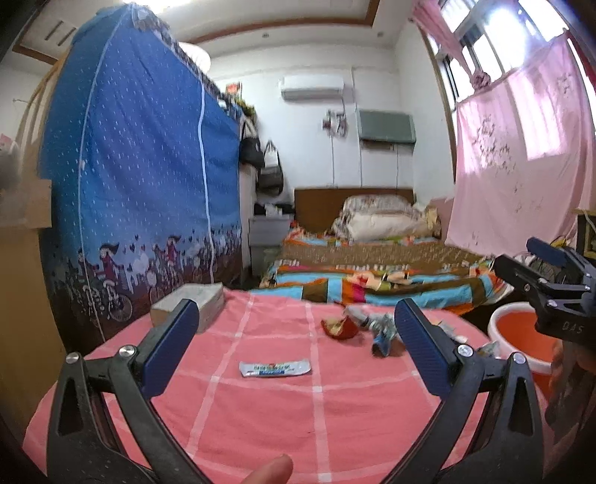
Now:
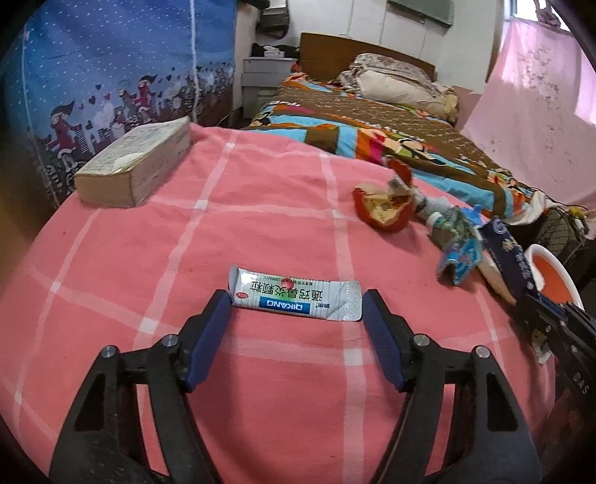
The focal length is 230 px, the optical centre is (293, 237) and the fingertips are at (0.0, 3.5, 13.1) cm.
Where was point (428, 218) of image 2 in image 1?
[369, 327]
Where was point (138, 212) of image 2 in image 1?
[200, 336]
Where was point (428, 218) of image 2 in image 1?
[369, 326]
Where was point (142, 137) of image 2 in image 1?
[193, 293]
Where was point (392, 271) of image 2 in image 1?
[342, 355]
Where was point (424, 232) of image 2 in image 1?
[370, 335]
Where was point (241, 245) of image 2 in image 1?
[261, 352]
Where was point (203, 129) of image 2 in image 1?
[231, 292]
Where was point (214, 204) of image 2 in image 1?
[245, 335]
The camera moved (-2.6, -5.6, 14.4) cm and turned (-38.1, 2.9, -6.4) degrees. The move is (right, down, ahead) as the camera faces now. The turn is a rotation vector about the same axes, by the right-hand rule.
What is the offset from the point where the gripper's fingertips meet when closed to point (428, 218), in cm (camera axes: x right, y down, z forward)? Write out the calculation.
In image 1: (369, 327)
Lens distortion: too large to triangulate
Estimated depth ≈ 16.7 cm
Right of the camera ≈ 11.2 cm
Down from the camera ≈ -1.5 cm
From the fingertips = (right, down, depth) − fingertips = (11.2, -1.5, 16.7) − (0.0, 3.5, 13.1) = (11.2, -5.0, 3.6) cm
Between the fingers? no
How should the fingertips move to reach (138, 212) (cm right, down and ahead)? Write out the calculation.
In image 1: (200, 336)
Lens distortion: too large to triangulate
Estimated depth ≈ 15.0 cm
Right of the camera ≈ -12.3 cm
Down from the camera ≈ -2.0 cm
From the fingertips = (right, down, depth) − fingertips = (-12.3, -2.0, 15.0) − (0.0, 3.5, 13.1) = (-12.3, -5.5, 1.9) cm
Between the fingers? no
